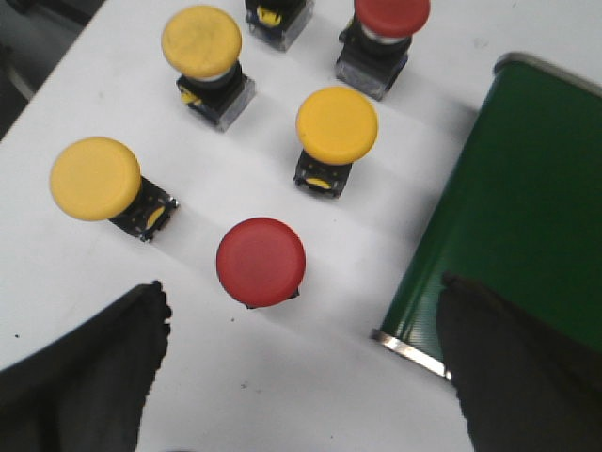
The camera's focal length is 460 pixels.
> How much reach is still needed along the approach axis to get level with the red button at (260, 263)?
7.9 centimetres
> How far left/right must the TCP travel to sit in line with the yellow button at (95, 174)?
Left: 8.8 centimetres
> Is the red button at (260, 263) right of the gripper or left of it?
Left
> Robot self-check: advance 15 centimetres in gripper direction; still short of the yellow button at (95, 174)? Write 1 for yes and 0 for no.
0
